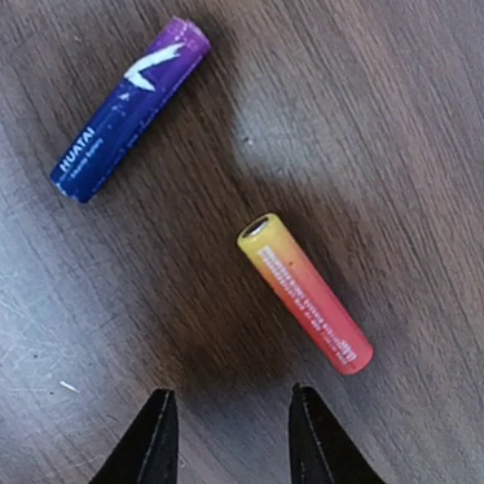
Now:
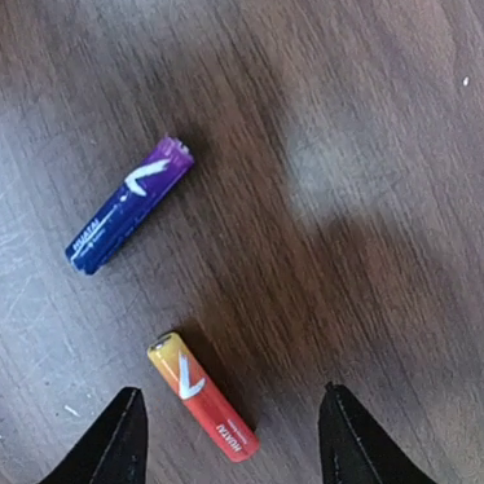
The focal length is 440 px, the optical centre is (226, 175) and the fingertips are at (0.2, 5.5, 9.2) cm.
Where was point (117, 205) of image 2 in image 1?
[116, 106]
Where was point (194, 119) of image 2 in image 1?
[203, 4]
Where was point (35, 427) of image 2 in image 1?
[26, 413]
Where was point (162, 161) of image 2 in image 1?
[173, 46]
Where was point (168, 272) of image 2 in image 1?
[181, 192]
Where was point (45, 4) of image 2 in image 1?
out of view
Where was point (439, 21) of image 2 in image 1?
out of view
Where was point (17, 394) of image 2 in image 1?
out of view
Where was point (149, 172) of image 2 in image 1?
[157, 61]
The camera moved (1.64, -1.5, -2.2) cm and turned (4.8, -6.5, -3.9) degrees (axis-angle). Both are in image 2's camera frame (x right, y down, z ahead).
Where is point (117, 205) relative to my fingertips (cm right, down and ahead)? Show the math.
Match in image 1: (116, 106)
Lens distortion: small
Without the rotation = (116, 106) rotated by (-4.8, 6.5, 3.9) degrees = (172, 139)
Disparity in y = 139 - 205 = -66 px
Pixels from centre = 139 - 175 = -36 px
Depth = (focal length * move down - pixels from centre * move ahead) / disparity = (440 * (-1.5) - (-36) * (-2.2)) / (-66) = (-660 - 79.2) / (-66) = -739.2 / (-66) = 11.2 cm
Right of the camera = (x - centre x) * depth / focal length = (117 - 226) * 11.2 / 440 = -2.8 cm
Down from the camera = (y - centre y) * depth / focal length = (205 - 175) * 11.2 / 440 = 0.8 cm
Offset = (right, down, depth) - fingertips = (-2.8, 0.8, 11.2) - (0.2, 5.5, 9.2) = (-3.0, -4.7, 2.0) cm
Is that point where the fingertips would close? no
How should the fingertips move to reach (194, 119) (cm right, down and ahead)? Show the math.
Match in image 1: (203, 4)
Lens distortion: too large to triangulate
Depth by eye ~ 11.7 cm
Right of the camera = (x - centre x) * depth / focal length = (194 - 226) * 11.7 / 440 = -0.9 cm
Down from the camera = (y - centre y) * depth / focal length = (119 - 175) * 11.7 / 440 = -1.5 cm
Offset = (right, down, depth) - fingertips = (-0.9, -1.5, 11.7) - (0.2, 5.5, 9.2) = (-1.1, -7.0, 2.5) cm
Is that point where the fingertips would close? no
